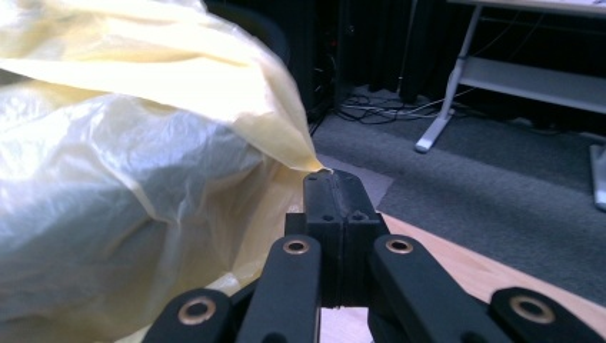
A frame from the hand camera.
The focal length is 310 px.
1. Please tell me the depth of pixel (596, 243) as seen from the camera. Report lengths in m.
roughly 1.17 meters
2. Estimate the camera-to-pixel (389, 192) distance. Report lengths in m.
roughly 1.40 meters
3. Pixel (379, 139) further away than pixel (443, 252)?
yes
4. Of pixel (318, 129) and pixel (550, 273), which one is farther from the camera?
pixel (318, 129)
